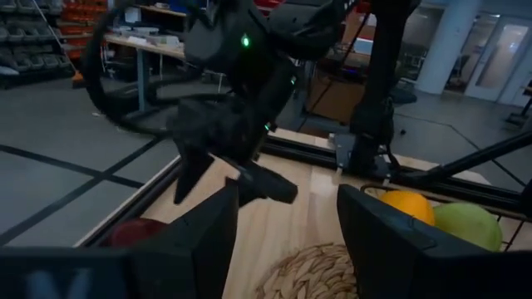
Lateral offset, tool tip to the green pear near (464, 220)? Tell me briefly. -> Close to 18.3 cm to the right.
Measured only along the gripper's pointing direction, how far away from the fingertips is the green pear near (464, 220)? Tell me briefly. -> About 12.8 cm along the axis.
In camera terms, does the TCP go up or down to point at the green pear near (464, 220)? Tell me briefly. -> In the picture, down.
